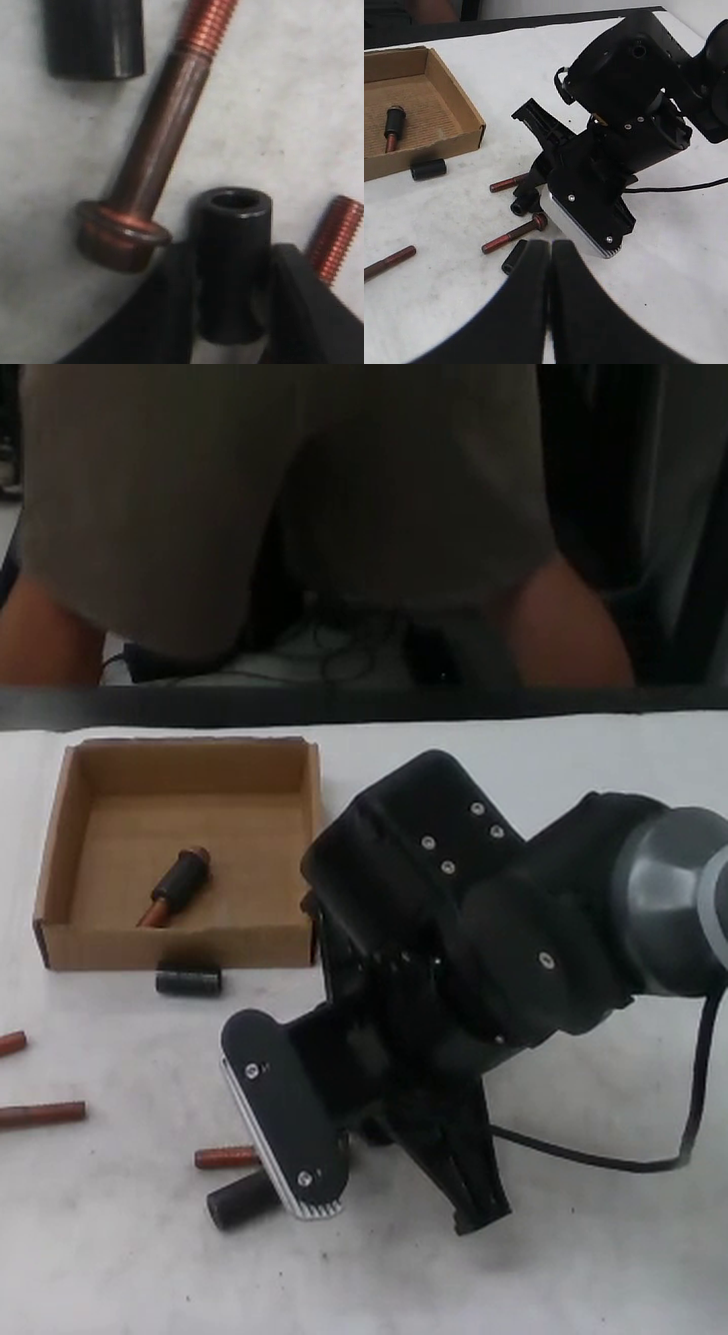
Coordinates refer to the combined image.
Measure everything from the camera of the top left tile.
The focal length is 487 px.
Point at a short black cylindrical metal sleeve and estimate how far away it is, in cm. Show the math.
Position in the image: (231, 220)
Edges: (226, 344), (231, 187)
Span in pixels = √((231 − 226)² + (344 − 187)²) = 157 px
True span ≈ 3.6 cm
Depth = focal length × true span / span in pixels = 487 × 3.6 / 157 = 11.2 cm
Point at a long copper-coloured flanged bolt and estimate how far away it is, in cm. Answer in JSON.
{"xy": [164, 126], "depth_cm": 10.0}
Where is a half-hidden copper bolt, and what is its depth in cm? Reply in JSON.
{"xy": [335, 236], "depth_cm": 13.0}
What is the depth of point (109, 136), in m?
0.10
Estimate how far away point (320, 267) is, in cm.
12.9
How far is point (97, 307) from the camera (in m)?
0.11
